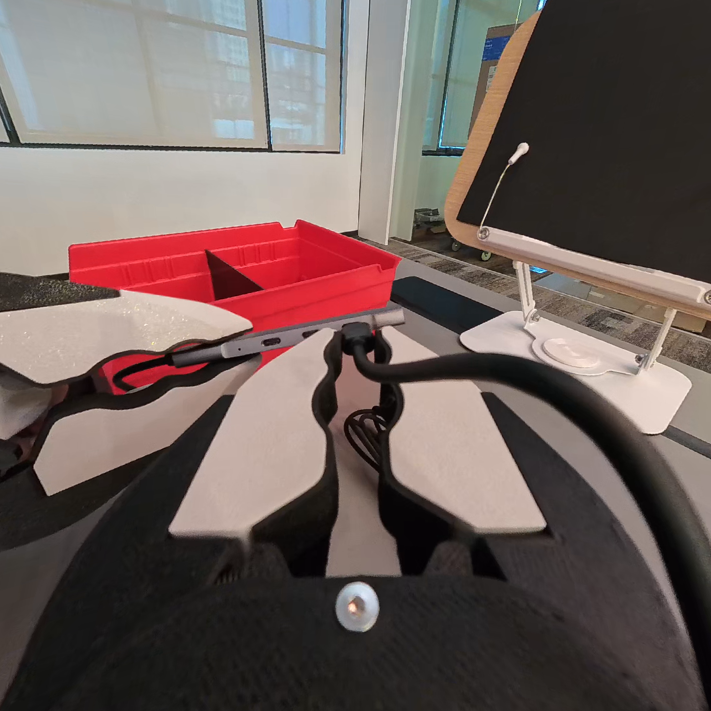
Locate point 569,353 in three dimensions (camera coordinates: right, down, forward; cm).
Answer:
(25.6, -0.3, 43.1)

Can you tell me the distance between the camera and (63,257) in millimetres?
2317

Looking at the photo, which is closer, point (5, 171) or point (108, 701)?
point (108, 701)

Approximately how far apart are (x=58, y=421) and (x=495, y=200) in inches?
15.60

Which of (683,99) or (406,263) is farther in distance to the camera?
(406,263)

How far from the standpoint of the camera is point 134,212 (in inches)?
96.68

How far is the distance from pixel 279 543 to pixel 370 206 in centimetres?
377.5

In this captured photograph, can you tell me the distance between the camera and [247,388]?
0.098 metres

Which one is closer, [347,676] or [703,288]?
[347,676]

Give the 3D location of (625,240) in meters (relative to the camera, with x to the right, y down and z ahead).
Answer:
(0.225, -0.095, 0.299)

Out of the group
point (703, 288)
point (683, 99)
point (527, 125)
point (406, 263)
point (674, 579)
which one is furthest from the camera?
point (406, 263)

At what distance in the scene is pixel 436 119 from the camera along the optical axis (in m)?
3.920

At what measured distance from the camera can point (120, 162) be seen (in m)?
2.295

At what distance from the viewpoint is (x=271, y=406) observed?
9.2 cm

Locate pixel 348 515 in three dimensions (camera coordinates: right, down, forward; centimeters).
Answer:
(-0.4, 10.9, 25.3)

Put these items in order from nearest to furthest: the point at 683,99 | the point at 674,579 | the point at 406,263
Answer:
the point at 674,579 < the point at 683,99 < the point at 406,263

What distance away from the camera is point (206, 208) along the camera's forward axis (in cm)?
273.3

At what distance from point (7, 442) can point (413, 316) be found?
450mm

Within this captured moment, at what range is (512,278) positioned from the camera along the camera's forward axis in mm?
2902

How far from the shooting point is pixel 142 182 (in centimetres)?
241.0

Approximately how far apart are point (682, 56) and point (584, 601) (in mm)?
422

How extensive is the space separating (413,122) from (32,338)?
12.532ft

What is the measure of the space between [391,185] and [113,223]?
85.47 inches
